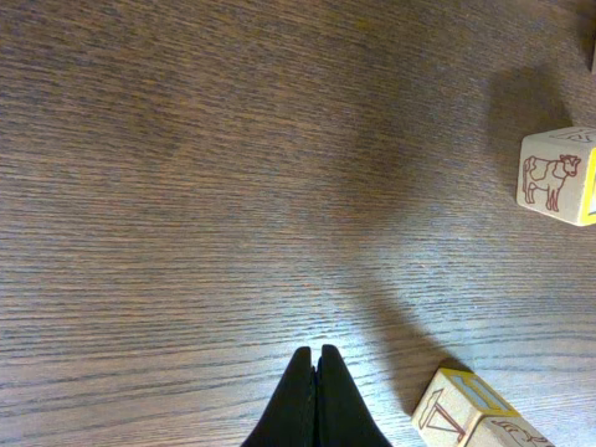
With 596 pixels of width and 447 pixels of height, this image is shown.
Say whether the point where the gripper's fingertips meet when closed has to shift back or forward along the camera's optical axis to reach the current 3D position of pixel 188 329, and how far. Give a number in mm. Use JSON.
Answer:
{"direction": "forward", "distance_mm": 48}

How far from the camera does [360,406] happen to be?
0.07 m

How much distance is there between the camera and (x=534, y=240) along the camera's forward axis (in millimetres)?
182

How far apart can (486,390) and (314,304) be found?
100 millimetres

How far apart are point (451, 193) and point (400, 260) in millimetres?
34

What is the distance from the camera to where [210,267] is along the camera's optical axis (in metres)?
0.14

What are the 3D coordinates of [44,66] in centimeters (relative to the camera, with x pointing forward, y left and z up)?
(10.9, 6.6, 4.1)

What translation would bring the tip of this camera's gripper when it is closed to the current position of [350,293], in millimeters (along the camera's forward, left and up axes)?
(64, -17, 6)

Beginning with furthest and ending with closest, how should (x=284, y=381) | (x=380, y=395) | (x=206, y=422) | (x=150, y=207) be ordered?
(x=380, y=395), (x=206, y=422), (x=150, y=207), (x=284, y=381)

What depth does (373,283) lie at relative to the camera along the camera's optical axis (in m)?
0.16

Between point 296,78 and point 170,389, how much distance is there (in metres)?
0.12

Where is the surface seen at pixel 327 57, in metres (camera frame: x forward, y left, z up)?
(0.129, -0.010, 0.053)

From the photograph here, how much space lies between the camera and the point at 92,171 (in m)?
0.12

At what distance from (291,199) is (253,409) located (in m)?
0.09

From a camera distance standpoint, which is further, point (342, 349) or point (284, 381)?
point (342, 349)

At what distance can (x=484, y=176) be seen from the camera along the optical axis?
0.16 m

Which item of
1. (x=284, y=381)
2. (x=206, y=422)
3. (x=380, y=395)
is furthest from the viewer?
(x=380, y=395)

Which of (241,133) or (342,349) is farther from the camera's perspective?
(342,349)

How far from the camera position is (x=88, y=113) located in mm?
115

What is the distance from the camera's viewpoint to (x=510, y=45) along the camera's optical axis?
0.483 ft

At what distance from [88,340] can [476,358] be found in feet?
0.56

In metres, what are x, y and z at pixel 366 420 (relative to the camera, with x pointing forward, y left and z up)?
(0.061, -0.011, -0.030)

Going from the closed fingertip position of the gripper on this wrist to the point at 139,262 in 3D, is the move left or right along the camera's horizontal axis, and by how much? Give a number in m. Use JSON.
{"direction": "left", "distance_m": 0.055}

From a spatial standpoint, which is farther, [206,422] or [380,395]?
[380,395]

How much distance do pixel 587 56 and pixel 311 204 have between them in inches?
5.22

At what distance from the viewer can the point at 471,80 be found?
14.7 cm

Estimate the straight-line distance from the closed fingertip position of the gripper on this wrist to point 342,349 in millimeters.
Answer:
76
